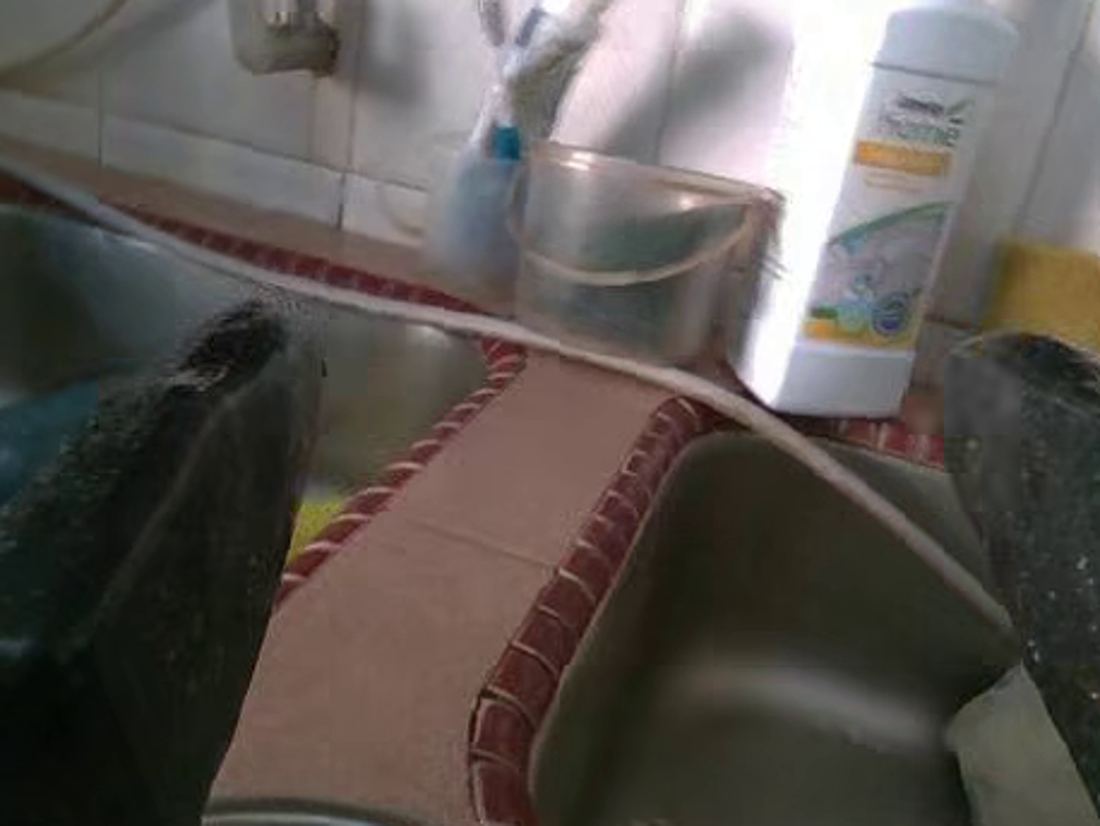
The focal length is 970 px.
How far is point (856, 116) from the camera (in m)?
0.399
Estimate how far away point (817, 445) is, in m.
0.450
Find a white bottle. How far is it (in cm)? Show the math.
Pixel: (887, 104)
Edge pixels: (781, 132), (964, 190)
Span in pixels = √((964 − 781)² + (190 − 132)²) = 192 px
Real span ≈ 8.3 cm
Distance = focal length × real span ÷ span in pixels = 970 × 8.3 ÷ 192 = 41.9 cm
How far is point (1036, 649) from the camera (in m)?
0.084
